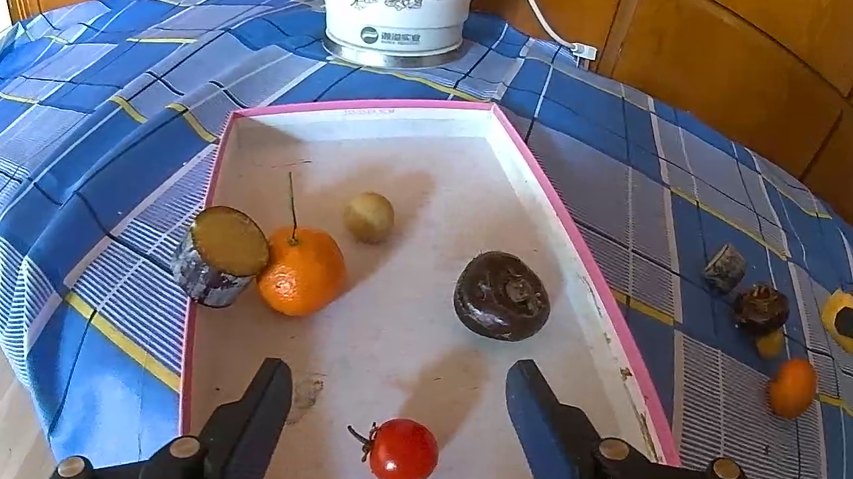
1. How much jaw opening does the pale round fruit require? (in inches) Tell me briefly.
About 1.0 inches, judging by the image.
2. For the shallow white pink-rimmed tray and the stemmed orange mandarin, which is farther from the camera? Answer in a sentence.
It's the shallow white pink-rimmed tray.
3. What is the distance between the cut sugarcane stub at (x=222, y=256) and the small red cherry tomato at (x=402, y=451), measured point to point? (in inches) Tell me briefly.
3.9 inches or so.
